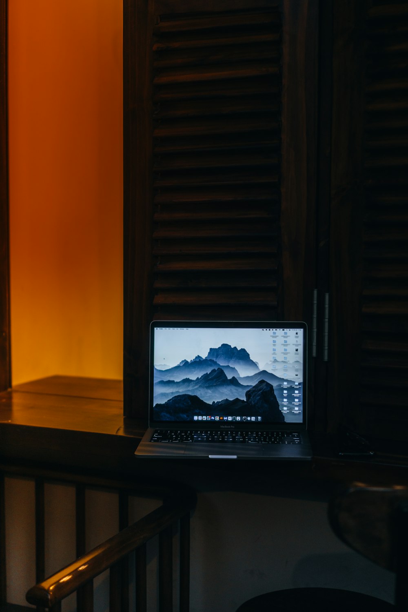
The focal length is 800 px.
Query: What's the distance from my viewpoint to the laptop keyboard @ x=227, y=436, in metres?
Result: It's 1.489 metres away.
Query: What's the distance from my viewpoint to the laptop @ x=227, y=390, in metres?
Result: It's 1.541 metres away.
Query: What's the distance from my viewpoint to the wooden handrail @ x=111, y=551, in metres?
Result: It's 1.349 metres away.
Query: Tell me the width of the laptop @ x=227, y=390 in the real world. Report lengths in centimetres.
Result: 30.1 centimetres wide.
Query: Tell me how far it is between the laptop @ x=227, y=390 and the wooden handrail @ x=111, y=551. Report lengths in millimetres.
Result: About 376 millimetres, straight-line.
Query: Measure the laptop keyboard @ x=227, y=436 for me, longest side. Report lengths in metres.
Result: close to 0.274 metres
